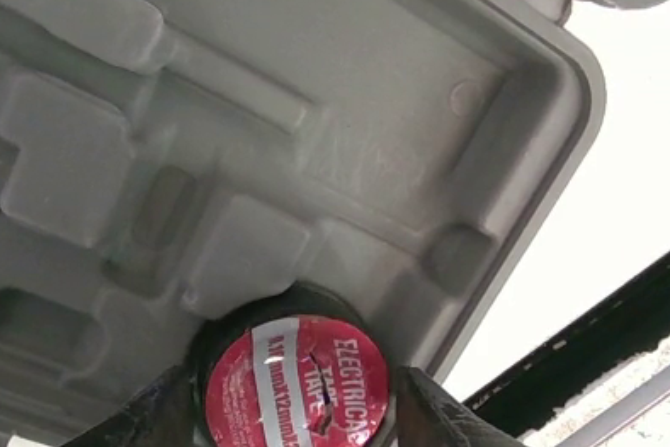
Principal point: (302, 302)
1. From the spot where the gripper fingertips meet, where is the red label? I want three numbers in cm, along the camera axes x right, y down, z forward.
(0.1, 0.4, 0.0)
